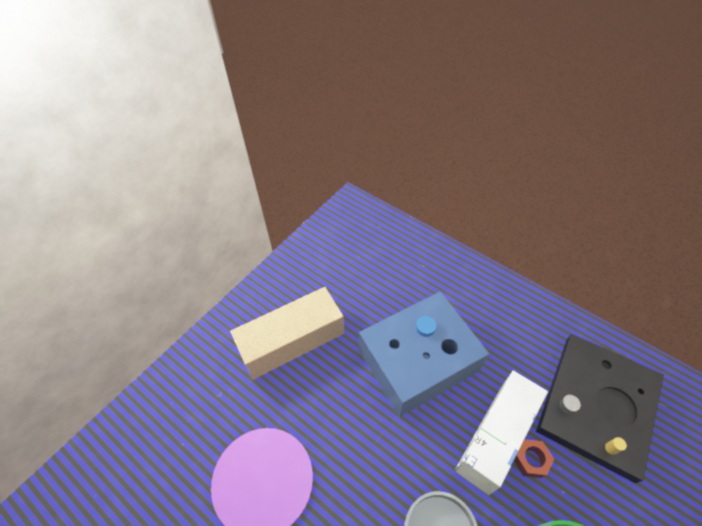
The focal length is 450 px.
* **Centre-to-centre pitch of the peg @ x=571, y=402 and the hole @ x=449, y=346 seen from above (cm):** 14 centimetres
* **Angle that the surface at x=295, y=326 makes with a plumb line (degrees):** 90°
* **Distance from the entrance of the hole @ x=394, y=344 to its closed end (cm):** 2 centimetres
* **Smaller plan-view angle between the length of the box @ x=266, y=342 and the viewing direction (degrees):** 62°
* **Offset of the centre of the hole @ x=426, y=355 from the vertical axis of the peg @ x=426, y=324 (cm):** 3 centimetres
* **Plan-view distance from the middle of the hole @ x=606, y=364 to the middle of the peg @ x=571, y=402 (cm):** 7 centimetres
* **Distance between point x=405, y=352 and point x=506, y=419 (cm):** 12 centimetres
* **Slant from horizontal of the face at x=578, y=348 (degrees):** 0°
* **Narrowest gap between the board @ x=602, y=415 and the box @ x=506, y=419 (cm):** 1 centimetre
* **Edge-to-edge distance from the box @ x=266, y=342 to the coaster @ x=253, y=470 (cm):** 6 centimetres
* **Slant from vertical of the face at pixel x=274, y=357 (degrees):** 0°
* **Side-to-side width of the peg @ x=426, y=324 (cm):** 2 centimetres
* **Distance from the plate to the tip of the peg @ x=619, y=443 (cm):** 2 centimetres
